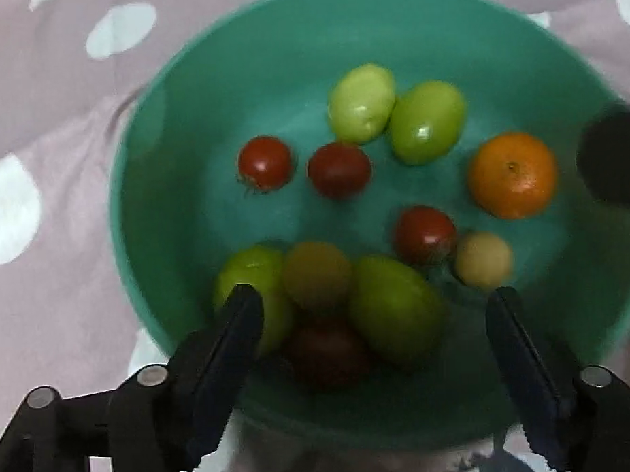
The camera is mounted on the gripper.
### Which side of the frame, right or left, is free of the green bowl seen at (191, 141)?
right

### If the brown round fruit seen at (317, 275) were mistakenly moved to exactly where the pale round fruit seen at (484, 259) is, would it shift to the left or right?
right

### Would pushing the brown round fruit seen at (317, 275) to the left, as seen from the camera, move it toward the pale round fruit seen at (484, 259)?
no

